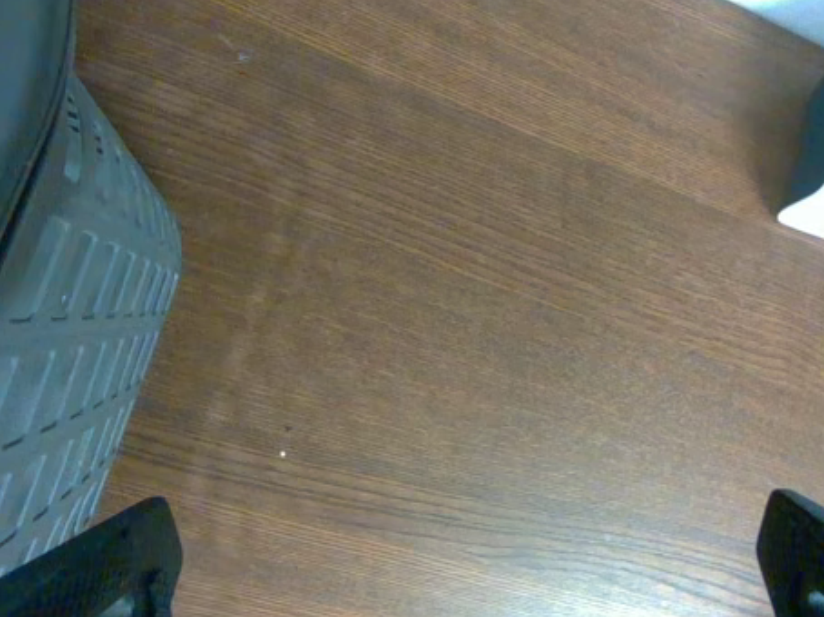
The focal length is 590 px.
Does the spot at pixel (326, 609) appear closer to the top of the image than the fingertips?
No.
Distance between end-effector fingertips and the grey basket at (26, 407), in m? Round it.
0.14 meters.
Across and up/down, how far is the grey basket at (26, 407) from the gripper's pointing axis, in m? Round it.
Left by 0.13 meters and down by 0.02 meters.
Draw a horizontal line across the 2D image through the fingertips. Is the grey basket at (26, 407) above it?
Yes.
